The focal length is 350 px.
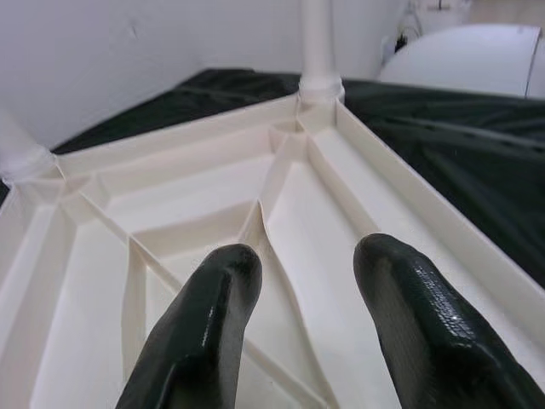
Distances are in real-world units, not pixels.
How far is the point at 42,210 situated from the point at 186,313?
0.797ft

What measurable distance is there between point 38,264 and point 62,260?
0.058 feet

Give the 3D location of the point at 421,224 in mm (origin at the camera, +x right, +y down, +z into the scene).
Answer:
(80, 11, 193)

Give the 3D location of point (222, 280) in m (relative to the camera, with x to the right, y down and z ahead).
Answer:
(-0.011, 0.016, 0.074)

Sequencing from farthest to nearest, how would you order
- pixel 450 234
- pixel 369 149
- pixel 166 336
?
pixel 369 149
pixel 450 234
pixel 166 336

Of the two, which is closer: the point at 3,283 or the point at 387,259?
the point at 387,259

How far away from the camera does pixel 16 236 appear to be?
0.739 feet

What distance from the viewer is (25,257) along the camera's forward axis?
212 millimetres

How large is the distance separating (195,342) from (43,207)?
25.4 centimetres

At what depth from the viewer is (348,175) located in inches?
9.20

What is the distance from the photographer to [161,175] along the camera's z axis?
284 millimetres

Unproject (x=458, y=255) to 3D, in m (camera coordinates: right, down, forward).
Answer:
(0.090, 0.025, 0.172)

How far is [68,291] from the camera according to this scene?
204 millimetres

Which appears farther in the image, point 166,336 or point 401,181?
point 401,181

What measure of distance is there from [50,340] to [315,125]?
235mm

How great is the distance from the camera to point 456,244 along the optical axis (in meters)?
0.175

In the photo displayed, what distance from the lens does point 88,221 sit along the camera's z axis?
0.259m

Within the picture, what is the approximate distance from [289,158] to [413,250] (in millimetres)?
199

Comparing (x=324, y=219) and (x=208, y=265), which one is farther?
(x=324, y=219)

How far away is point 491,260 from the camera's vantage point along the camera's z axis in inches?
6.12

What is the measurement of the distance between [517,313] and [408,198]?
0.277 ft

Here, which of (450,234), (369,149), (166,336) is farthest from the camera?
(369,149)

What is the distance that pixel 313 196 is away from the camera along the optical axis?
0.768ft
